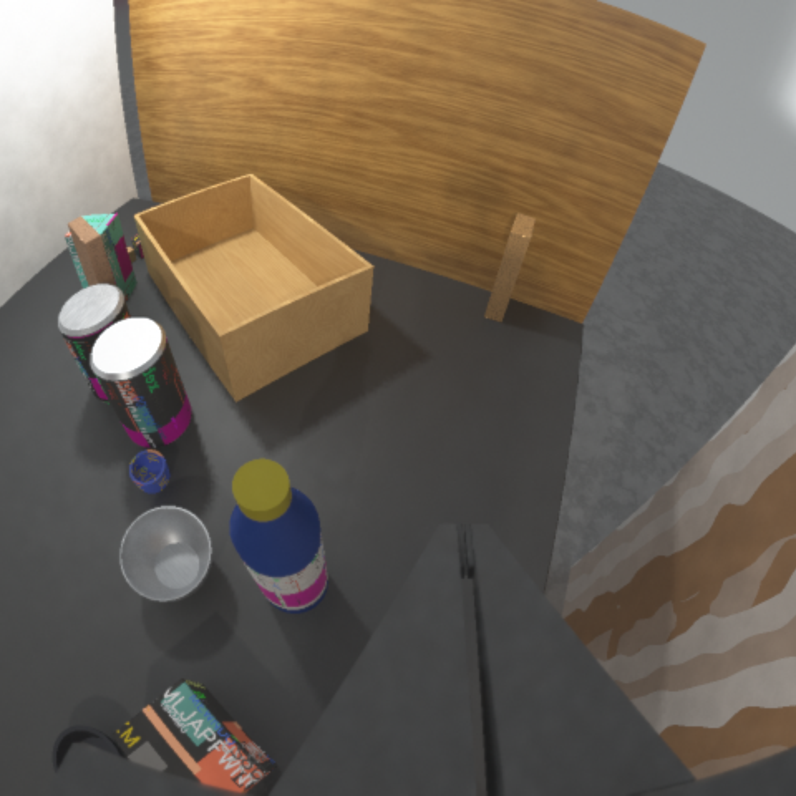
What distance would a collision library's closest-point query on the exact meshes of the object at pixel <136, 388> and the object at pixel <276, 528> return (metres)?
0.156 metres.

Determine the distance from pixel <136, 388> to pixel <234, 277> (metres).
0.275 metres.

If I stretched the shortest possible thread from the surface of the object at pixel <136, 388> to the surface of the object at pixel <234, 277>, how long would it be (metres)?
0.042 metres.

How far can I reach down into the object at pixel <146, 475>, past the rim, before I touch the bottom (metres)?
0.015 metres.

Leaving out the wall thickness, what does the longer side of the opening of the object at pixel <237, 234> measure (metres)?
0.275 metres.

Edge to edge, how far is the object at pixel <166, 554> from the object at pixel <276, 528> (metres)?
0.035 metres.

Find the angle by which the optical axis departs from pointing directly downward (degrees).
39°.

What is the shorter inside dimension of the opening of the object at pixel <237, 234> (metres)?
0.167 metres.

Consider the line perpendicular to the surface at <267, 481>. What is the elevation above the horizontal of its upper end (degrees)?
90°.

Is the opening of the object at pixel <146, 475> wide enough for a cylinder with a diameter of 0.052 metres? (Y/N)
N.

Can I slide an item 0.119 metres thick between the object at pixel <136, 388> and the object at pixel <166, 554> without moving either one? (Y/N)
N.

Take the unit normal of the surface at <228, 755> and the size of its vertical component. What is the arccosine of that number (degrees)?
0°.

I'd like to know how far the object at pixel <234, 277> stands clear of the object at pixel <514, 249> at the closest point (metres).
0.153 metres.

